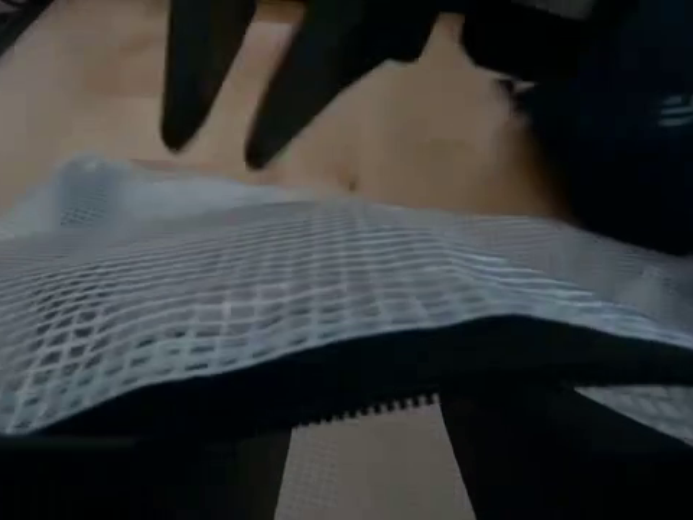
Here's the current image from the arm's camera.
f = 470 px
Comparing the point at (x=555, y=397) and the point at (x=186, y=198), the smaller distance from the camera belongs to the point at (x=555, y=397).
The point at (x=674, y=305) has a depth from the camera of twenty-two centimetres.
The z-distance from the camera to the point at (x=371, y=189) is twenty-six centimetres.
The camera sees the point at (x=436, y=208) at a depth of twenty-six centimetres.
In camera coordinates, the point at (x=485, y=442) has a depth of eight centimetres.
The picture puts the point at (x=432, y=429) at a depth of eighteen centimetres.
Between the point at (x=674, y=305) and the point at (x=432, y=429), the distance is thirteen centimetres.
